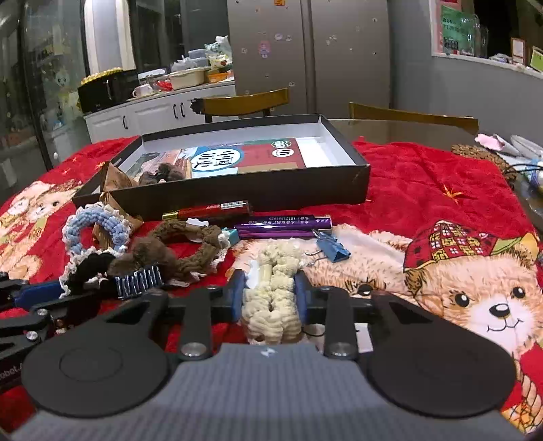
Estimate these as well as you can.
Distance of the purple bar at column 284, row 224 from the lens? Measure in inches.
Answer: approx. 8.2 inches
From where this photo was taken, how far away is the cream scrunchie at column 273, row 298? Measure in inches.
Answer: approx. 4.6 inches
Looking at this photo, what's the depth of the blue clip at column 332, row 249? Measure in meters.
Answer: approx. 0.182 meters
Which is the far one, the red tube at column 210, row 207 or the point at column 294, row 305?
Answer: the red tube at column 210, row 207
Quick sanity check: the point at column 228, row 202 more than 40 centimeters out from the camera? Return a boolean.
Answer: false
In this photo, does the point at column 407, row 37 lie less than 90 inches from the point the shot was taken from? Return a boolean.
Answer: true
